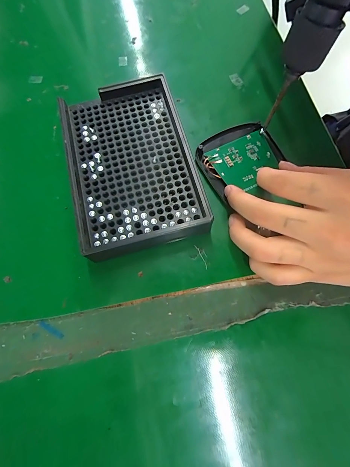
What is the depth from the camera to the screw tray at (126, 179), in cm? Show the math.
Edges: (110, 85), (151, 246)
Actual size across the line of sight: about 13.1 cm
Size in the image = sqrt((151 - 110)^2 + (246 - 85)^2) = 166 px
Focal length: about 240 px
Depth = focal length * actual size / size in the image = 240 * 13.1 / 166 = 18.9 cm
